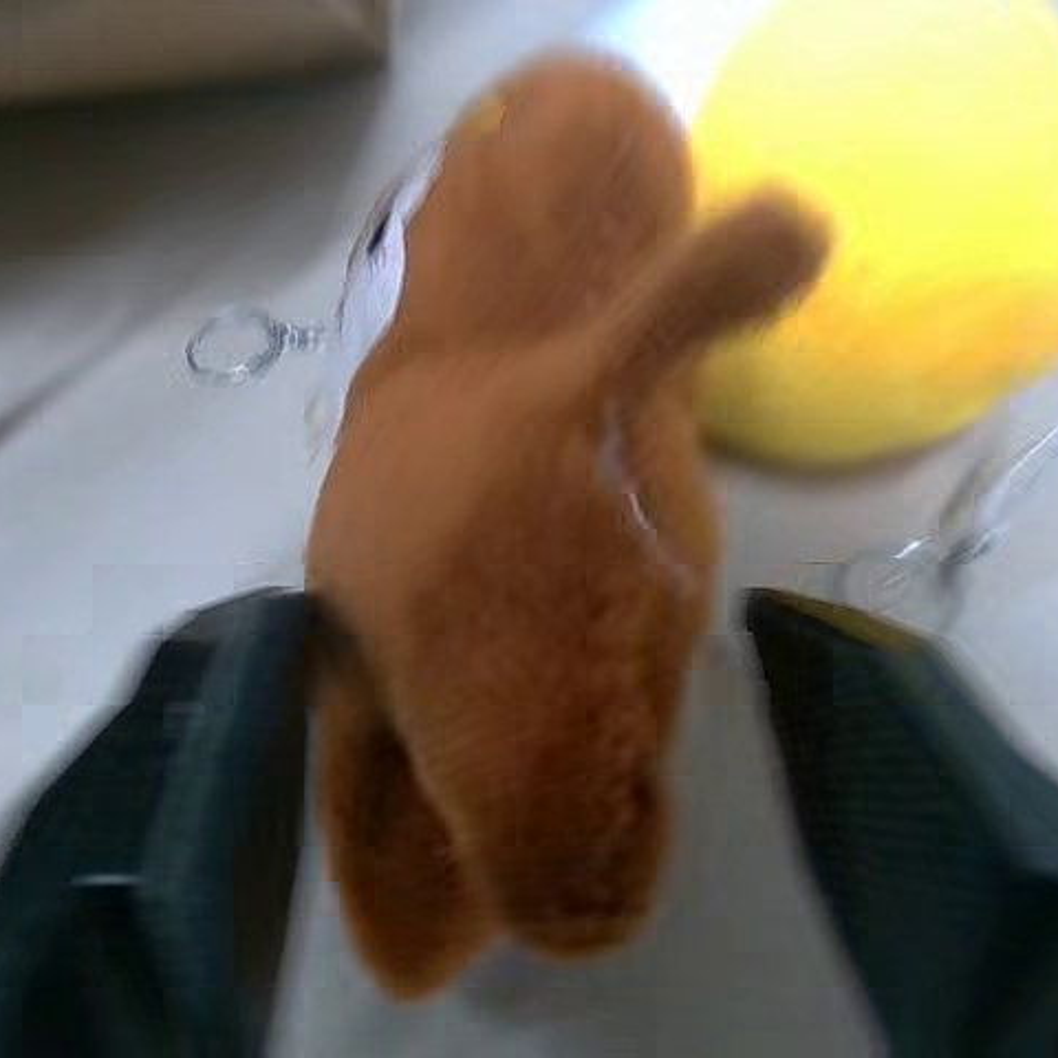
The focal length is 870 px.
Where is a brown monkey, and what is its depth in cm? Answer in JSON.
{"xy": [512, 552], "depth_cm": 7.2}
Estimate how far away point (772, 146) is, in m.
0.10
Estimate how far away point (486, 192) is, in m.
0.10
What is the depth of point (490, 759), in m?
0.07
